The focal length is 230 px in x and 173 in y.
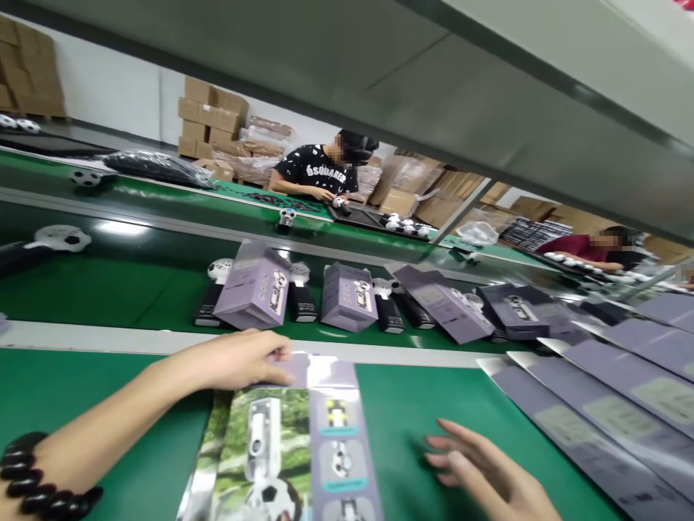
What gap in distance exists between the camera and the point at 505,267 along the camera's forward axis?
138.7cm

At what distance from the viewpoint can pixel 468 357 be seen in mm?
474

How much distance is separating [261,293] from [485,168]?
1217 mm

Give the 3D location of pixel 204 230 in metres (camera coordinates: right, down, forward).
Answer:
(-0.382, -0.107, 0.551)

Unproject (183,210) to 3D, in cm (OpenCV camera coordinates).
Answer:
(-66.7, -27.2, 82.3)

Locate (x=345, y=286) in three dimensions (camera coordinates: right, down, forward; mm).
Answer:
(-5, 67, 450)

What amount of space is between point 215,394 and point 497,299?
2.369ft

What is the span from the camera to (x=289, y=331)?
40.5 centimetres

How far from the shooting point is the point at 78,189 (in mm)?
559

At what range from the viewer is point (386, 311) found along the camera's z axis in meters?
0.495

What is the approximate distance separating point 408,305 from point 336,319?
0.673 feet

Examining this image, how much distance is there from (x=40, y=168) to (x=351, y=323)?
1192 mm

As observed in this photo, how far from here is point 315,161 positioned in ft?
4.019

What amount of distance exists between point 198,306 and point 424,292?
46.5 cm

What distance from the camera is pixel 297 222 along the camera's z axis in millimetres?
1191

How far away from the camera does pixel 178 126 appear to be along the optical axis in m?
4.144

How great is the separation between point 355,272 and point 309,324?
191 millimetres

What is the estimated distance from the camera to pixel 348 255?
0.659 meters
